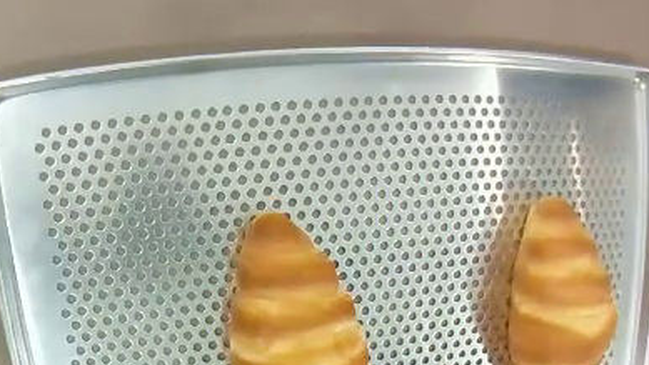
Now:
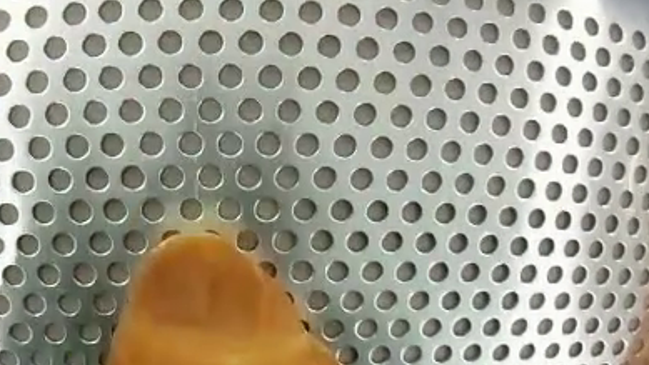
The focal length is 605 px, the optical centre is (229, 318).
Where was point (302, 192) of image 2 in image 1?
[306, 194]
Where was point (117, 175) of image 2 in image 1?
[229, 194]
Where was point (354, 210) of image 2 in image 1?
[329, 199]
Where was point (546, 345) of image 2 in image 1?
[437, 255]
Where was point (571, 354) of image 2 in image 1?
[451, 258]
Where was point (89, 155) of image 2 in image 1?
[217, 187]
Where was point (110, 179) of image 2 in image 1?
[226, 196]
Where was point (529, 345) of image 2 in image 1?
[421, 253]
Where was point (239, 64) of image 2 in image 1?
[275, 143]
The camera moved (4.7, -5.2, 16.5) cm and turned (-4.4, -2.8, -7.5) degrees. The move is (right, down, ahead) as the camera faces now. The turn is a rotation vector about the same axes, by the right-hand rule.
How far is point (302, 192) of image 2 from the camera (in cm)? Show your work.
In image 1: (306, 194)
Lens distortion: small
Without the rotation = (306, 194) rotated by (4.4, 2.8, 7.5) degrees = (357, 157)
Parallax in x = 357 - 302 = 55 px
Pixels from centre = 357 - 229 = 128 px
Depth = (focal length × move right - pixels from centre × move ahead) / parallax = (605 × 4.7 - 128 × 16.5) / 55 = (2843.5 - 2112) / 55 = 731.5 / 55 = 13.3 cm
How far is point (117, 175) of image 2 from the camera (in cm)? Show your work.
In image 1: (229, 194)
Lens distortion: small
Without the rotation = (229, 194) rotated by (4.4, 2.8, 7.5) degrees = (278, 148)
Parallax in x = 278 - 117 = 161 px
Pixels from centre = 278 - 229 = 49 px
Depth = (focal length × move right - pixels from centre × move ahead) / parallax = (605 × 4.7 - 49 × 16.5) / 161 = (2843.5 - 808.5) / 161 = 2035 / 161 = 12.6 cm
